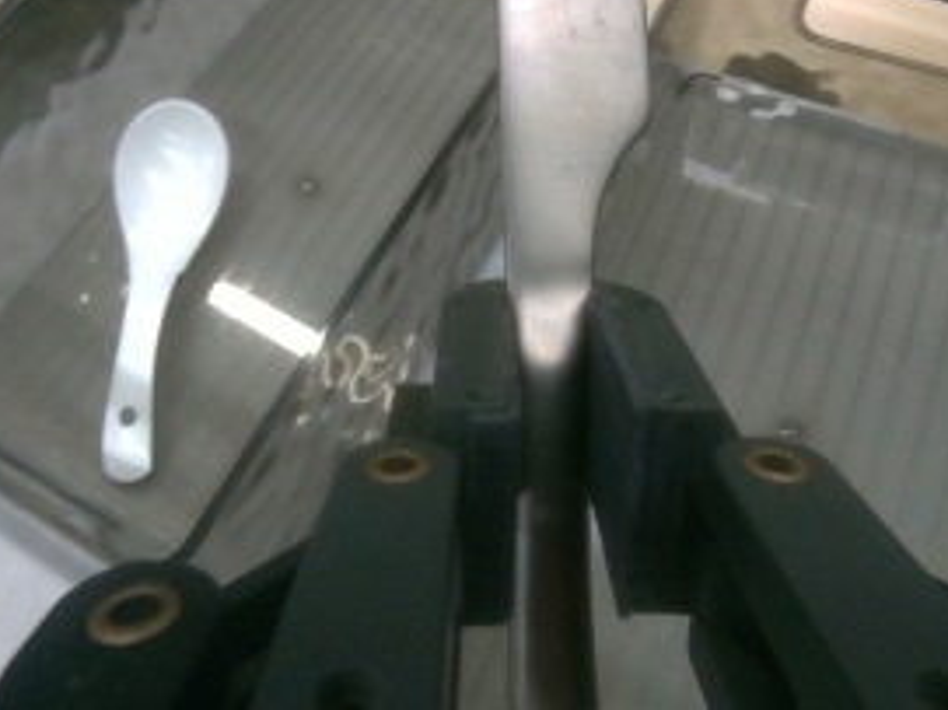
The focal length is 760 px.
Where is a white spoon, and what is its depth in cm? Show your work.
Position in the image: (173, 145)
Endpoints: (132, 482), (179, 104)
Apparent size = √((179 - 132)² + (482 - 104)²) = 381 px
True size ≈ 13.3 cm
Distance from the camera = focal length · true size / apparent size = 760 · 13.3 / 381 = 26.5 cm
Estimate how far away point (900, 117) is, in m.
0.274
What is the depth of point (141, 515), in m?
0.235
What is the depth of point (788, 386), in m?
0.239
